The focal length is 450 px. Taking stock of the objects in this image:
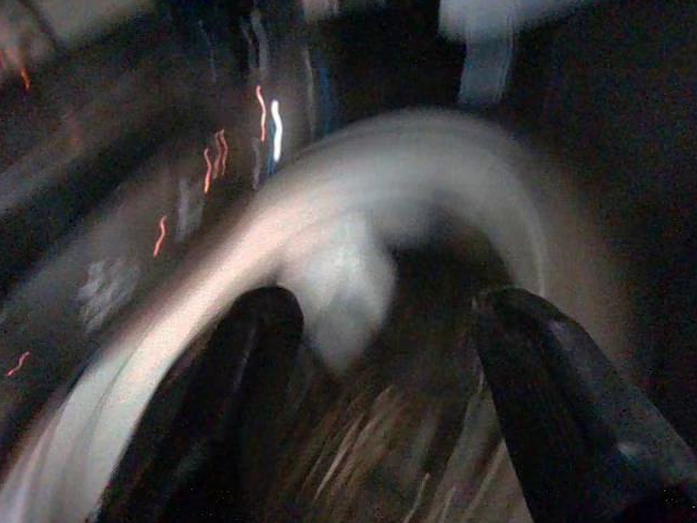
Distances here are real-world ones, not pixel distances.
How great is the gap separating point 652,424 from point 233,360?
0.198 feet

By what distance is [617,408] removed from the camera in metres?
0.06

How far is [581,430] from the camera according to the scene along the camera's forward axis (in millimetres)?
61

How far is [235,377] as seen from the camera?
6.6 cm

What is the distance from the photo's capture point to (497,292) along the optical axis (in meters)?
0.08

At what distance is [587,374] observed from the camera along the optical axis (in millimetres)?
67

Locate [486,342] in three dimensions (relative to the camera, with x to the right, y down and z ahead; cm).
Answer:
(2.5, 1.5, 8.1)

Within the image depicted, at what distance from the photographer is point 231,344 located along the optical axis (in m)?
0.07

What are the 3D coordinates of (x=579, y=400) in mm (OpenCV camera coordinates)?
(33, 20, 63)

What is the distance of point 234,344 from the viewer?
0.226 ft

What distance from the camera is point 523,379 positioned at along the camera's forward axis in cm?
7.5

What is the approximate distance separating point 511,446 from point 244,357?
0.148 feet

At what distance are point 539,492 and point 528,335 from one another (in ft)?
0.08

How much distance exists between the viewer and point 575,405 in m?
0.06

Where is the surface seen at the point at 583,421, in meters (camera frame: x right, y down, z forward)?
(0.032, 0.022, 0.061)
